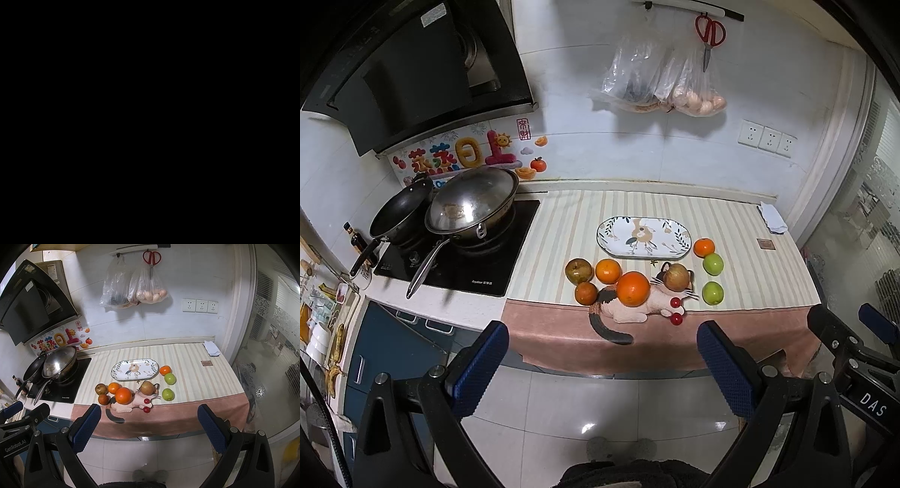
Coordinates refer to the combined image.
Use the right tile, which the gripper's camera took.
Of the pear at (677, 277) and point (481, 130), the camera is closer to the pear at (677, 277).
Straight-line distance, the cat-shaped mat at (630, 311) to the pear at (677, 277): 13.9 cm.
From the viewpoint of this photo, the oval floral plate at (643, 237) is 68.1 cm away.
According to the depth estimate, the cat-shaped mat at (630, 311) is 53.5 cm from the camera.
